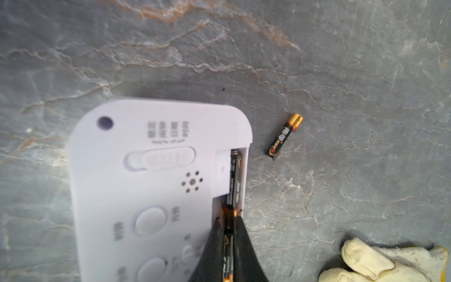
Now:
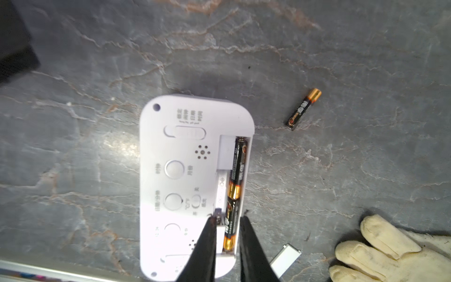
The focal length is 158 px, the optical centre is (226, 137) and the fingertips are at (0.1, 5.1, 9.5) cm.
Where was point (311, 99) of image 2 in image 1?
[292, 125]
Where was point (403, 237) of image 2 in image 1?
[379, 257]
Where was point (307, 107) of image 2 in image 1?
[289, 134]
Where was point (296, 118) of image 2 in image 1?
[277, 147]
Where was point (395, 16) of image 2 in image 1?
[367, 42]
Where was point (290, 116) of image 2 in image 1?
[270, 144]
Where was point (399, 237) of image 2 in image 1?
[376, 258]
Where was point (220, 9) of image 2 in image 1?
[187, 19]
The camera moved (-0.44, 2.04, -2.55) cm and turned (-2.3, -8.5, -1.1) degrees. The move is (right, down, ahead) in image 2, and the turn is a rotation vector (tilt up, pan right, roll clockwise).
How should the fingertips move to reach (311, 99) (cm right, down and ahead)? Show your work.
In image 1: (292, 125)
Lens distortion: small, but non-square pixels can throw off triangulation
Depth by eye: about 15.2 cm
Right of the camera: about 8.1 cm
Down from the camera: about -3.4 cm
Offset = (right, down, depth) - fingertips = (8.1, -3.4, 15.2) - (0.1, 5.1, 9.5) = (8.0, -8.5, 5.7) cm
Between the fingers? no
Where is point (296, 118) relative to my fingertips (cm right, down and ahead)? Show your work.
In image 1: (277, 147)
Lens distortion: small, but non-square pixels can throw off triangulation
Depth by eye: about 15.3 cm
Right of the camera: about 6.7 cm
Down from the camera: about -1.7 cm
Offset = (right, down, depth) - fingertips = (6.7, -1.7, 15.3) - (0.1, 5.1, 9.5) = (6.6, -6.8, 5.8) cm
Between the fingers? no
